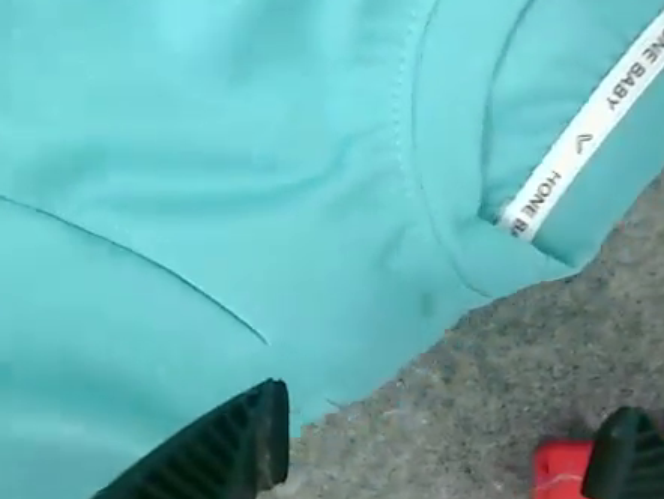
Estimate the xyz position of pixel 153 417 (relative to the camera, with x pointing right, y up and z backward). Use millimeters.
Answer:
(-51, -48, -193)

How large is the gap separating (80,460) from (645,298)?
17.2 centimetres

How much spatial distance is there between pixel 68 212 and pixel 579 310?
14.7cm

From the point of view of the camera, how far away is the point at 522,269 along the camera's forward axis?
192 millimetres

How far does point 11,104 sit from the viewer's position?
0.166 m

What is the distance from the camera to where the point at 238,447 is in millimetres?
111

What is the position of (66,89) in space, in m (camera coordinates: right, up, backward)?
(-0.064, 0.039, -0.167)

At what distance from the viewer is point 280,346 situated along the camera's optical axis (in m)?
0.192

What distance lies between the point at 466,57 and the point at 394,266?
57mm

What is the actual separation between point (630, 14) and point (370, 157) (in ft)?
0.246

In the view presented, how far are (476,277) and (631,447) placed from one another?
8.6cm

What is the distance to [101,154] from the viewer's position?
172 mm

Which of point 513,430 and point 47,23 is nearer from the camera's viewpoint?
point 47,23

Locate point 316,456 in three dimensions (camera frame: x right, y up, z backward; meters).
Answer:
(-0.005, -0.062, -0.203)

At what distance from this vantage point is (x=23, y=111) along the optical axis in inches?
6.58

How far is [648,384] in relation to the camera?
0.216 meters

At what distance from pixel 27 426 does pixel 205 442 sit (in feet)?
0.338

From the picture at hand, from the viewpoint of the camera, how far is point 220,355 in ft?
0.626

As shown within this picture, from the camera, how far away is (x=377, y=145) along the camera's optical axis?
180 mm
